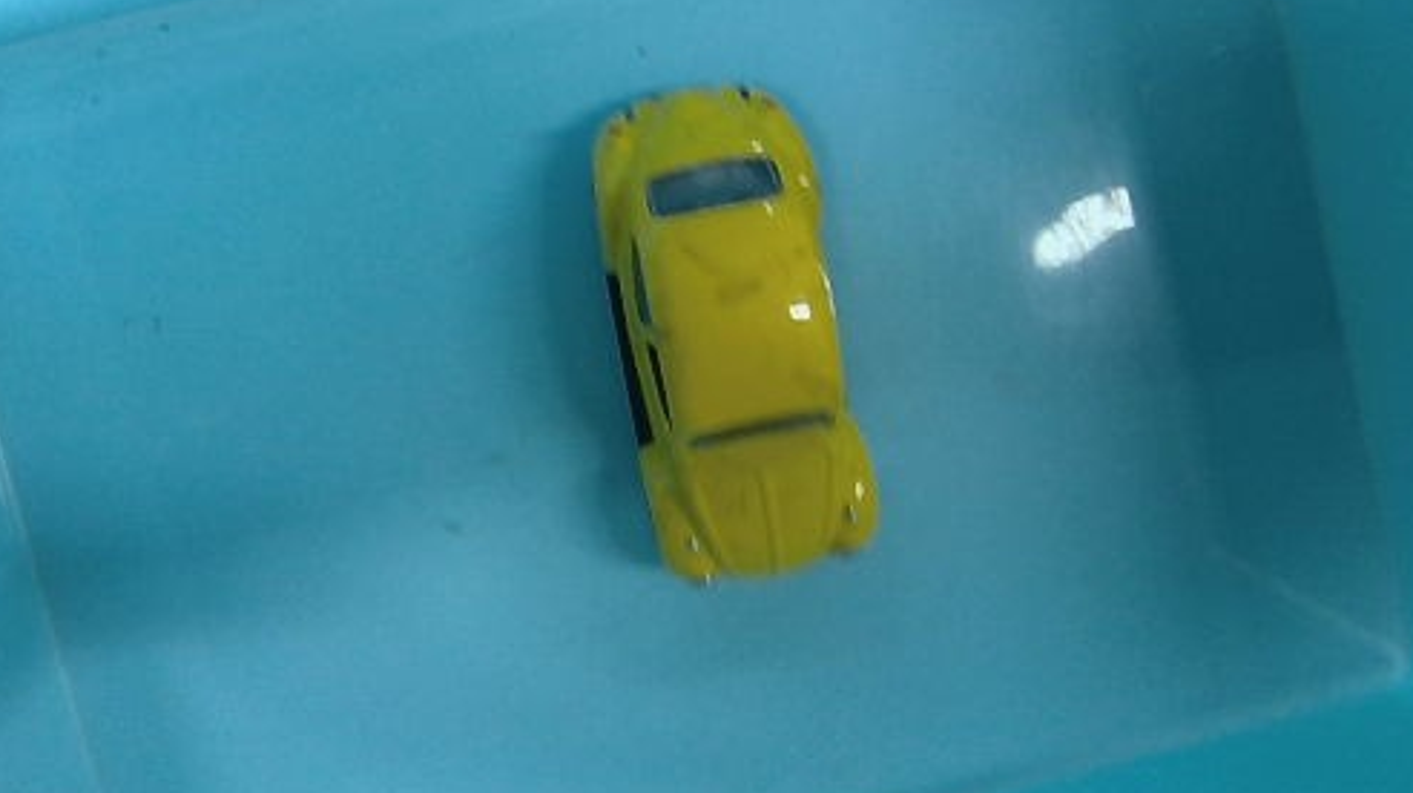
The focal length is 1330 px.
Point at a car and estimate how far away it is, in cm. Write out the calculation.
Pixel: (759, 475)
Opposite edges: (684, 89), (776, 572)
Size in pixels = √((776 - 684)² + (572 - 89)²) = 492 px
Real size ≈ 10.1 cm
Distance = focal length · real size / size in pixels = 1330 · 10.1 / 492 = 27.3 cm
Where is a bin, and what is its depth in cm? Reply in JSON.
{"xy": [159, 544], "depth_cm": 29.0}
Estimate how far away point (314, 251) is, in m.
0.288
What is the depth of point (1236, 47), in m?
0.292
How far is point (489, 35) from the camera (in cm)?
28.6
